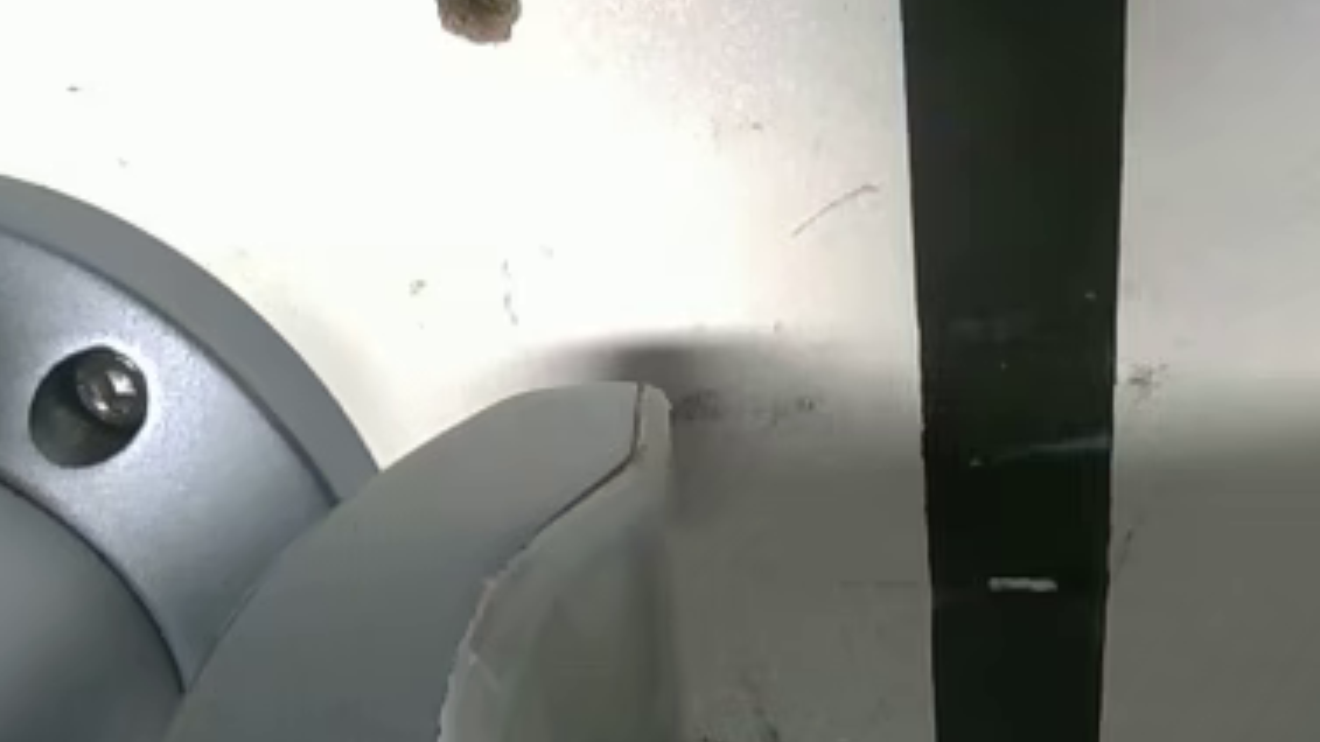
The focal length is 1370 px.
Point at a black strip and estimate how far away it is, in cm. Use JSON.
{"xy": [1017, 386], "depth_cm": 14.5}
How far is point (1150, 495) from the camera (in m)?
0.149
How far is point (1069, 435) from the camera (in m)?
0.147
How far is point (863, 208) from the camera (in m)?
0.137
